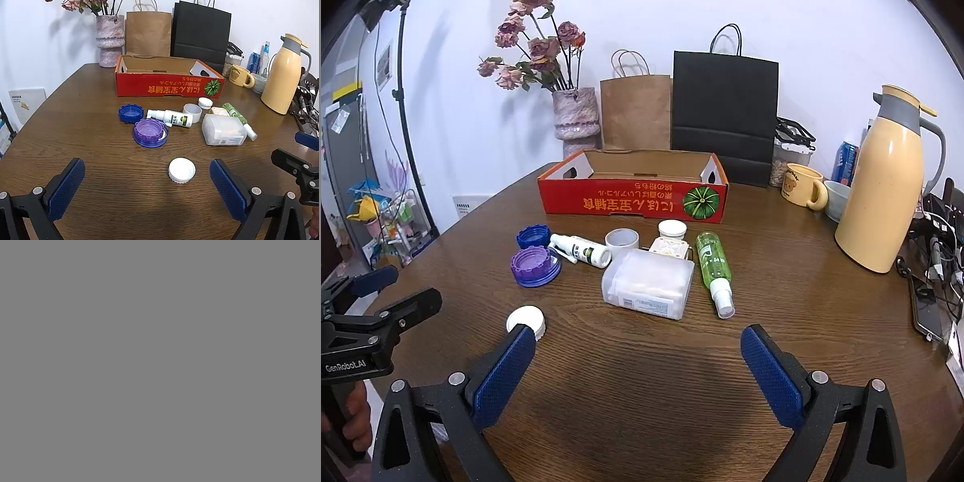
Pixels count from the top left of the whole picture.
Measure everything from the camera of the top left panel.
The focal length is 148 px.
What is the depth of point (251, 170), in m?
0.212
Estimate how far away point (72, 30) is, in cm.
59.9
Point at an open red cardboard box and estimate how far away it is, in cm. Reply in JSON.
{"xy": [167, 86], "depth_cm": 39.5}
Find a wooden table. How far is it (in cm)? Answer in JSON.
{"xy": [100, 194], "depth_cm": 17.8}
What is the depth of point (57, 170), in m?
0.198
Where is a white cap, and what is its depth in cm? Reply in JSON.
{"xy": [182, 170], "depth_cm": 20.2}
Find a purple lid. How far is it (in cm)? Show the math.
Location: (149, 131)
Endpoints: (133, 131), (168, 136)
Apparent size = √((168 − 133)² + (136 − 131)²) = 35 px
Actual size ≈ 6.8 cm
Distance = focal length × actual size ÷ apparent size = 148 × 6.8 ÷ 35 = 28.8 cm
